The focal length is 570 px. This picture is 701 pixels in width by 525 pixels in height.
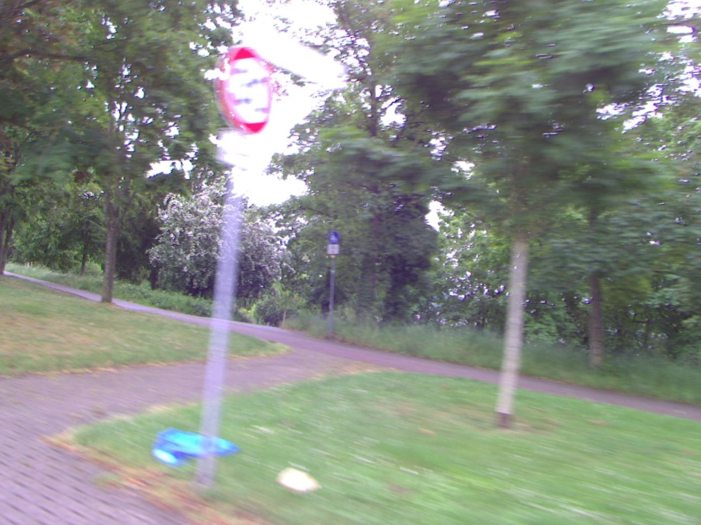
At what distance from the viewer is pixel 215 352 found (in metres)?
11.2

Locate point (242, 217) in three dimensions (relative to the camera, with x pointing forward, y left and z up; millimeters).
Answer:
(29373, 5650, 2247)

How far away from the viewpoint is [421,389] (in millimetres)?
8685

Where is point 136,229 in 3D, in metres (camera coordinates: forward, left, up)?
(31.14, 11.99, 1.74)

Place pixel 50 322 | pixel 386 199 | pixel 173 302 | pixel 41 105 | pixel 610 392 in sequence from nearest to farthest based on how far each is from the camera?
pixel 41 105, pixel 50 322, pixel 610 392, pixel 386 199, pixel 173 302

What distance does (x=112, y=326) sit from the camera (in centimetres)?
1219

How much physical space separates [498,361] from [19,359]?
11.2 meters

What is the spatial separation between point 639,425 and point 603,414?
28.4 inches

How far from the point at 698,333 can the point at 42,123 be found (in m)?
25.5

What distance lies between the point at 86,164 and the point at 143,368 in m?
3.47

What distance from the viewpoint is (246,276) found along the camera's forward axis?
29572 millimetres

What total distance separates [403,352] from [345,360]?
3364 millimetres

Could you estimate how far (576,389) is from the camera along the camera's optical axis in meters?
12.7

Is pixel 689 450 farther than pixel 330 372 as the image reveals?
No

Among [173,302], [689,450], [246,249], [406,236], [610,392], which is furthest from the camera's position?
[246,249]

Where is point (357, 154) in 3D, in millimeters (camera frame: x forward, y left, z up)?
(6931, -79, 1262)

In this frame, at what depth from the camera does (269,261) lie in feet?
98.9

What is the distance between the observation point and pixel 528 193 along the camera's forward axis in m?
6.78

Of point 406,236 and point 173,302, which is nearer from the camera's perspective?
point 406,236

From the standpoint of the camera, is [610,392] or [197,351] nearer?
[197,351]

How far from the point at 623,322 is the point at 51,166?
31741mm

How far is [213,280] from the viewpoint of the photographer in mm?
29507

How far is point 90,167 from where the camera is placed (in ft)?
31.2
